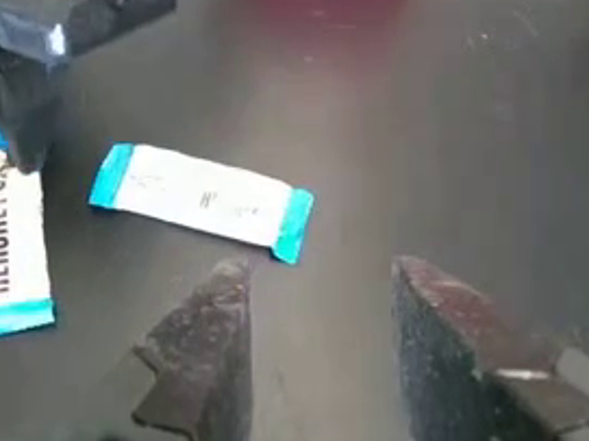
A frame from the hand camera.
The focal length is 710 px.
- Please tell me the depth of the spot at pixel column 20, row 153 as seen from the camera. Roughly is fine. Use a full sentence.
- In this image, the depth of the spot at pixel column 20, row 153 is roughly 27cm.
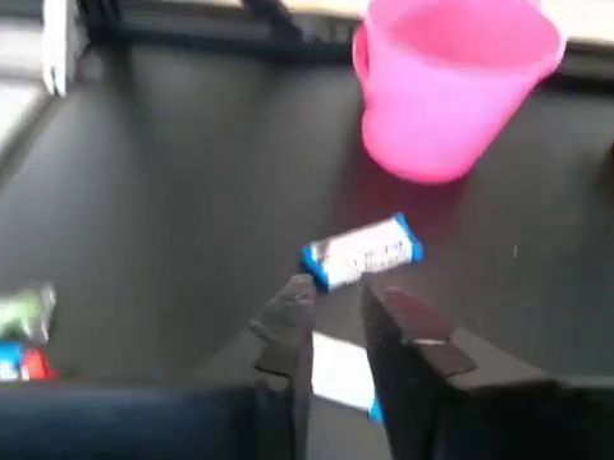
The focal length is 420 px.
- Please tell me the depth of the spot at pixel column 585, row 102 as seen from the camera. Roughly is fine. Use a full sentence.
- In this image, the depth of the spot at pixel column 585, row 102 is roughly 45cm.
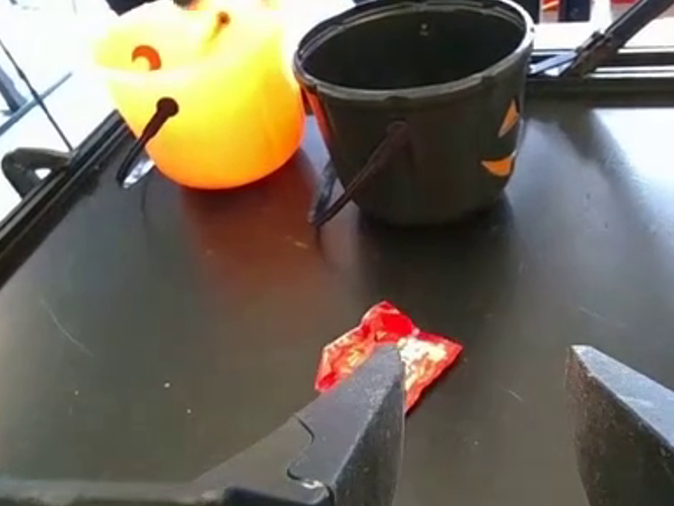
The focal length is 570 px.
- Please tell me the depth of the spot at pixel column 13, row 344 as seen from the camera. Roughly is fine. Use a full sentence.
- In this image, the depth of the spot at pixel column 13, row 344 is roughly 47cm.
